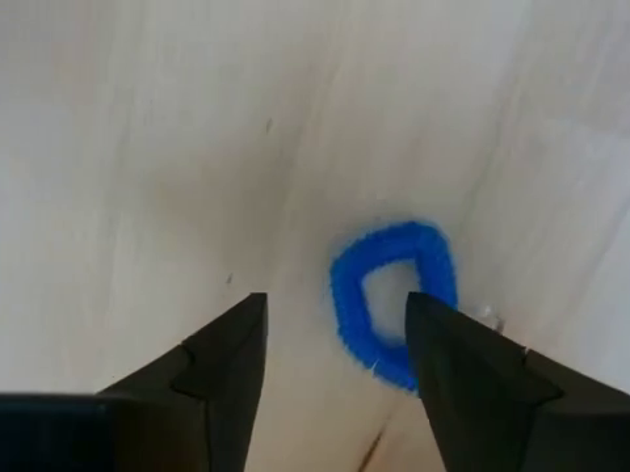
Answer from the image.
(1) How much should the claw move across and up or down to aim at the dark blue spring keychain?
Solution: Right 1.0 in, then up 0.6 in.
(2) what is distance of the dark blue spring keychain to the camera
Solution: Approximately 4.7 in.
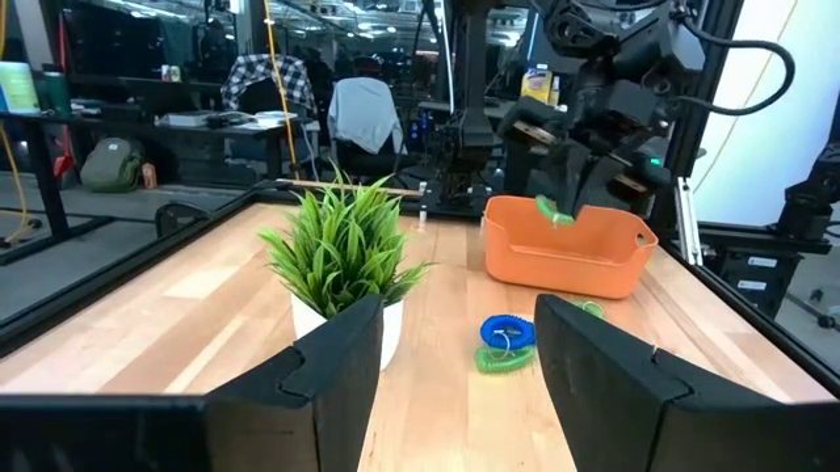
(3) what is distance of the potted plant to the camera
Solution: Approximately 11.5 in.
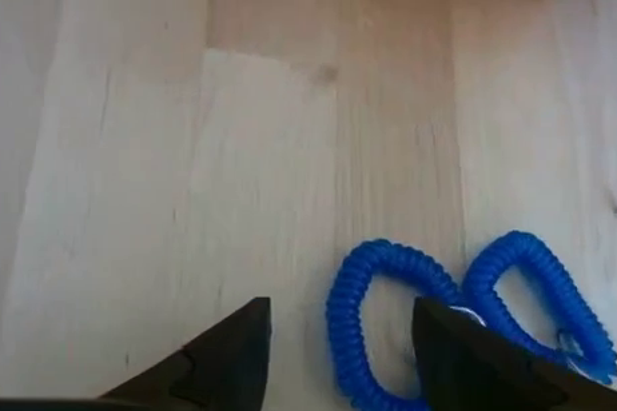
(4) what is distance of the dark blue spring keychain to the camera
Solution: Approximately 5.6 in.
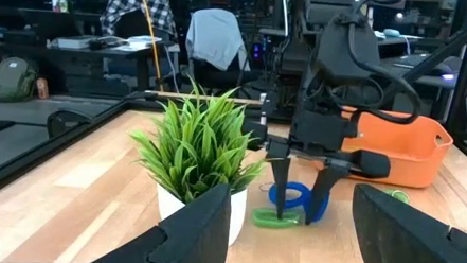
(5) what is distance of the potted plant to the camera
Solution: Approximately 11.6 in.
